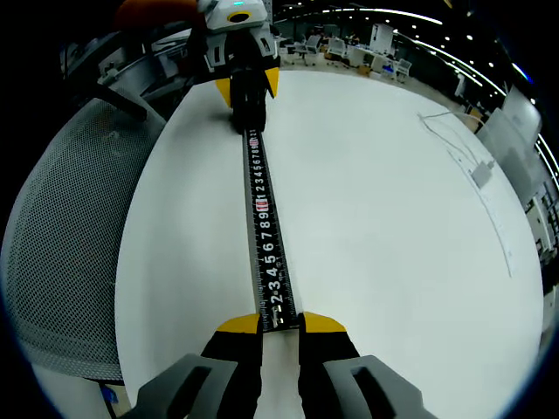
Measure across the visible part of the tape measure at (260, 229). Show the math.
True span ≈ 2.5 cm
Edges: (249, 232), (279, 226)
Apparent span = √((279 − 249)² + (232 − 226)²) = 31 px
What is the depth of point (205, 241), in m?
0.150
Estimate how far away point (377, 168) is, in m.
0.205
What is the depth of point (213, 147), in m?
0.216
